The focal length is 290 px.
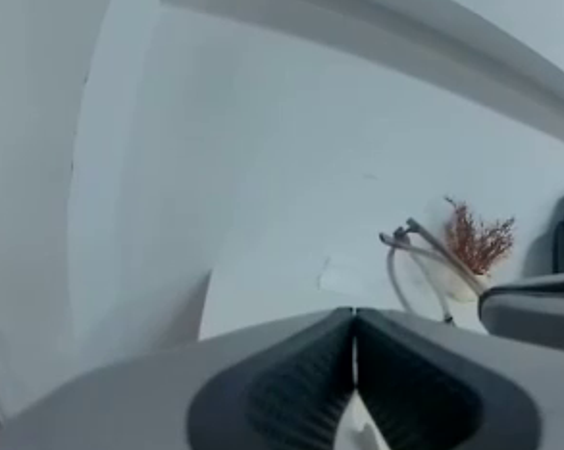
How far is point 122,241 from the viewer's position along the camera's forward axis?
2.189 feet

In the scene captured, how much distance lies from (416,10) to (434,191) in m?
0.494

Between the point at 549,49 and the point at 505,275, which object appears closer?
the point at 549,49

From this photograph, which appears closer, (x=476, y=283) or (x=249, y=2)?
(x=249, y=2)

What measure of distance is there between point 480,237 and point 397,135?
1.196 feet

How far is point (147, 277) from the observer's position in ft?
2.286

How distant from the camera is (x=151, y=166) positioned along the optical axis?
0.629 meters

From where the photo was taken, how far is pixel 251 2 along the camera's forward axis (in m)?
0.543

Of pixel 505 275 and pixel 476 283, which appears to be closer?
pixel 476 283

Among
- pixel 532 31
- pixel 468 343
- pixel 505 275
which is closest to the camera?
pixel 468 343

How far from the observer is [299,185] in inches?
26.70

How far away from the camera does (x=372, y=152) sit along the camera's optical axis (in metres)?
0.676

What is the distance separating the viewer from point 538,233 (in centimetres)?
84.8

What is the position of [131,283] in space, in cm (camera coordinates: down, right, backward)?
(14.4, -35.6, -69.7)

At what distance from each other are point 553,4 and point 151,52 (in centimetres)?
111.4

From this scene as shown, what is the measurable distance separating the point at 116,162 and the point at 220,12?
0.389 m

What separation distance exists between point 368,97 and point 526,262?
0.900 m

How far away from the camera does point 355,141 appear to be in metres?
0.663

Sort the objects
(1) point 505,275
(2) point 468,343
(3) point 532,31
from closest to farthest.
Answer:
(2) point 468,343 → (3) point 532,31 → (1) point 505,275

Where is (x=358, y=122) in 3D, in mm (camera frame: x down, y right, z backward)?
(-247, 180, -650)

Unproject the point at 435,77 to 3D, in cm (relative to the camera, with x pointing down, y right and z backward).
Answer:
(-39.3, 40.4, -63.6)

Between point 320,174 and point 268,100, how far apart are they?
0.682 ft

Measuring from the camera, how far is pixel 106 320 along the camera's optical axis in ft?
2.180
